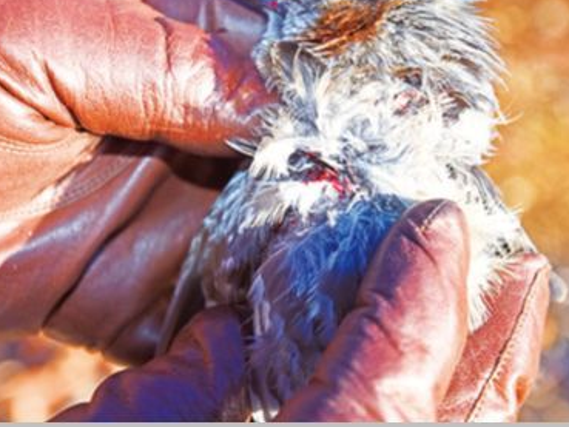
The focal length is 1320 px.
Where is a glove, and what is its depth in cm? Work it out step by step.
Location: (364, 346)
Edge pixels: (54, 420), (545, 304)
Span in pixels = √((545 − 54)² + (420 − 304)²) = 505 px
Actual span ≈ 10.9 cm
Depth = focal length × actual span ÷ span in pixels = 1320 × 10.9 ÷ 505 = 28.5 cm
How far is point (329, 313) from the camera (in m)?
0.291
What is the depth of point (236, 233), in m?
0.315
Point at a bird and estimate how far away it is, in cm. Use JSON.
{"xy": [349, 150], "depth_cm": 30.4}
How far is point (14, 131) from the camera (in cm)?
31.9
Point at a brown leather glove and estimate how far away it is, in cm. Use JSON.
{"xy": [91, 139], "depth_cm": 33.8}
